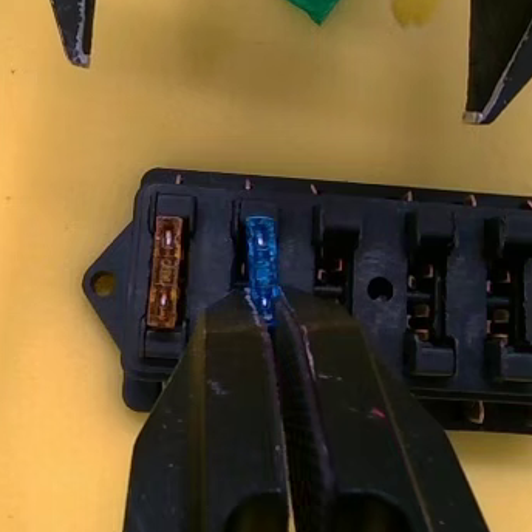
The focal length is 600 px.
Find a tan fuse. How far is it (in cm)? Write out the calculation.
Pixel: (169, 246)
Edge pixels: (161, 329), (171, 216)
Span in the image = sqrt((171 - 161)^2 + (329 - 216)^2) = 113 px
Actual span: about 2.0 cm
Distance = focal length * actual span / span in the image = 600 * 2.0 / 113 = 10.6 cm
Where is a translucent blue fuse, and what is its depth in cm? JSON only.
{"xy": [262, 231], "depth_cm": 10.6}
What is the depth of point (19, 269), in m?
0.13
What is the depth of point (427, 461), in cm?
6.2
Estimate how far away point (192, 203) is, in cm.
10.7
